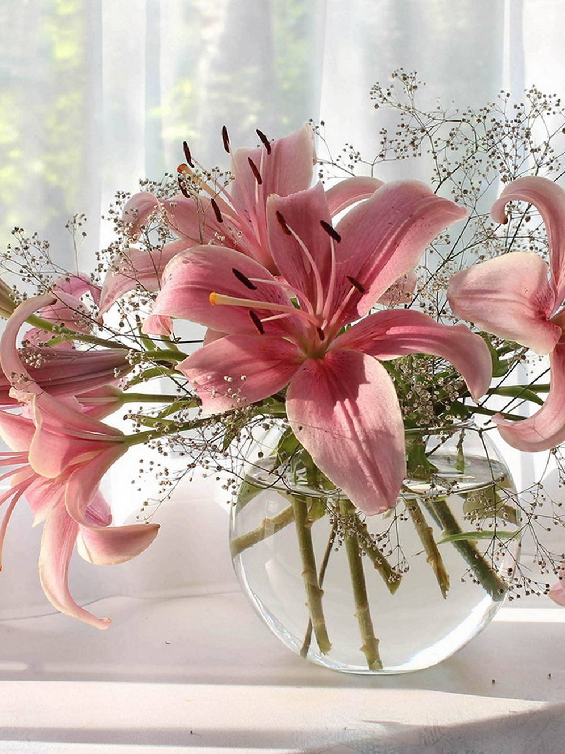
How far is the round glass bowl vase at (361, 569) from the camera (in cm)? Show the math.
Edges: (230, 518), (516, 518)
Physical span ≈ 25.0 cm
Apparent span = 516 - 230 = 286 px
Focal length ≈ 930 px
Distance from the camera = focal length * physical span / apparent span = 930 * 25.0 / 286 = 81.3 cm
